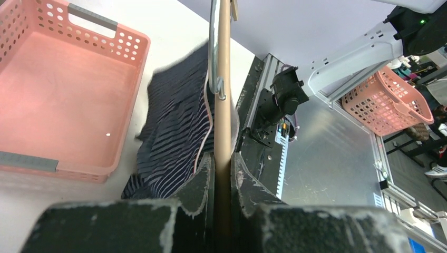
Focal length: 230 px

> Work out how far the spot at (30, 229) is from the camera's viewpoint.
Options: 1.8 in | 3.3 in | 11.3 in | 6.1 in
11.3 in
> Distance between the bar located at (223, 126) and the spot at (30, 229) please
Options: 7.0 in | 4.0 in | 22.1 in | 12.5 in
12.5 in
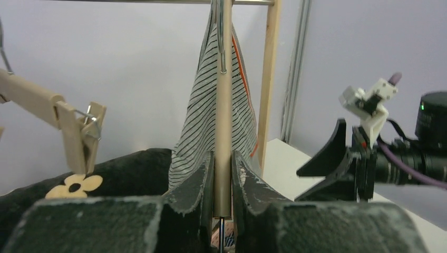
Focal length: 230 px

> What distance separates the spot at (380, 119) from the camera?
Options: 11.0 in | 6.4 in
11.0 in
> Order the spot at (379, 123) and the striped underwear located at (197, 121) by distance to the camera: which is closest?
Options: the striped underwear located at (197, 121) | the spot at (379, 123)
the striped underwear located at (197, 121)
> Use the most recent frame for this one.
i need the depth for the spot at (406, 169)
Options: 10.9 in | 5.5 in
10.9 in
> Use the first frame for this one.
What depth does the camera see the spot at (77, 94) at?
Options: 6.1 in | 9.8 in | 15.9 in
15.9 in
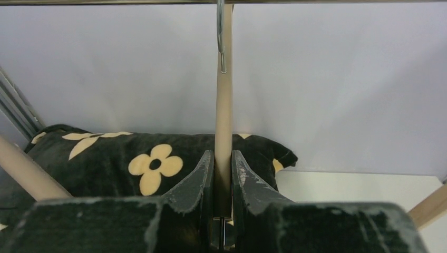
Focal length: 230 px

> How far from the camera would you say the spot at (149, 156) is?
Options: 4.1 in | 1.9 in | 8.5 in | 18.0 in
18.0 in
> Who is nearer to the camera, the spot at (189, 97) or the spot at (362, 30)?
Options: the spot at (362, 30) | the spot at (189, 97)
the spot at (362, 30)
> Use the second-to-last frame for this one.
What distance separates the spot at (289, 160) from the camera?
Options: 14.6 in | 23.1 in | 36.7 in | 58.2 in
36.7 in
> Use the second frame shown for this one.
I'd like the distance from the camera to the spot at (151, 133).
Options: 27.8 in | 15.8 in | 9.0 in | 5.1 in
27.8 in
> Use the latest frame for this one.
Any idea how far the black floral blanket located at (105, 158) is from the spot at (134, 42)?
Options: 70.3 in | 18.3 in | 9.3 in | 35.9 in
9.3 in
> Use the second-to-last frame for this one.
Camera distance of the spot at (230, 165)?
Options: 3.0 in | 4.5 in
4.5 in
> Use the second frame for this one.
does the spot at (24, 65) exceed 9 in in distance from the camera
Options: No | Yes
Yes
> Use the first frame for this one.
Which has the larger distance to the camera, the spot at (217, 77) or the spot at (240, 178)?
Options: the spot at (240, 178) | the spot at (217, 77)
the spot at (217, 77)
